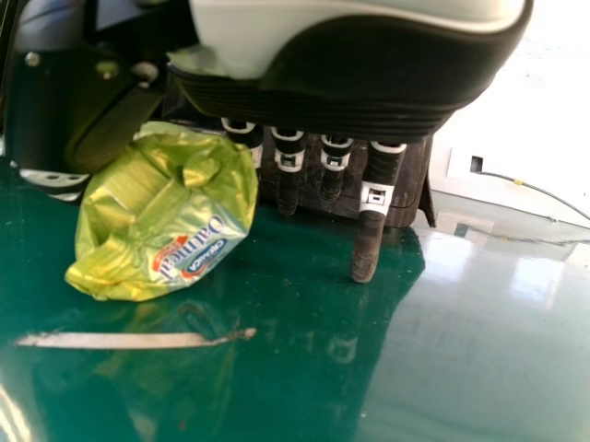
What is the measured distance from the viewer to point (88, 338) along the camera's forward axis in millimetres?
72

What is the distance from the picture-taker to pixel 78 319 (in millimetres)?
78

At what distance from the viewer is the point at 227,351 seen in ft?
0.268

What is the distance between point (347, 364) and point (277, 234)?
0.107 meters

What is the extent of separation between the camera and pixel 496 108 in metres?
0.625

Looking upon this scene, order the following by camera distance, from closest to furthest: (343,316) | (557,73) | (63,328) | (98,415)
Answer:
(98,415), (63,328), (343,316), (557,73)

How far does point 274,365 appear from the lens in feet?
0.261

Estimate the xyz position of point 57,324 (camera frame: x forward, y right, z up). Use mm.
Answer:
(73, -69, -35)

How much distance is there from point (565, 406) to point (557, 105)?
0.729 meters

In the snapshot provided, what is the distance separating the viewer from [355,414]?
0.066 metres

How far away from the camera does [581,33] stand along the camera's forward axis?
1.729ft

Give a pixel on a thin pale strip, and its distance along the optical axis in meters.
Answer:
(121, 342), 0.074 meters

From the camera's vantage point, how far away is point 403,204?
199mm

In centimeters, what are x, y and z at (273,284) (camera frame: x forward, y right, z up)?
(12.6, -1.3, -3.3)

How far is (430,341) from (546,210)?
0.649 m

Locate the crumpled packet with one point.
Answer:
(167, 216)

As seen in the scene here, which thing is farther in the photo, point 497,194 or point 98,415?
point 497,194

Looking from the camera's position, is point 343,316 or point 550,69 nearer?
point 343,316
